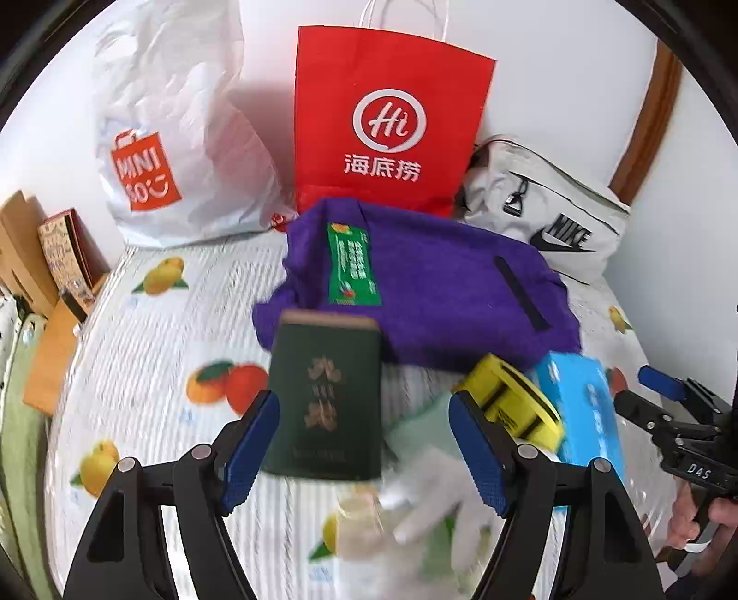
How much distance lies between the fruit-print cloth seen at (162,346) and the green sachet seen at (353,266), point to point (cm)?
23.1 centimeters
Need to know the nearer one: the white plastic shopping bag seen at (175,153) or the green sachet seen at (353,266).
the white plastic shopping bag
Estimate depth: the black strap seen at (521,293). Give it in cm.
35.0 centimeters
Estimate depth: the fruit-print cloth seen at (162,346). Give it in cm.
23.6 centimeters
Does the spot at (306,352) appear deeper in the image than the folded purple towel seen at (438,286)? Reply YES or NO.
NO
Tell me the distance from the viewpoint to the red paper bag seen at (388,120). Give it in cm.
26.8 centimeters
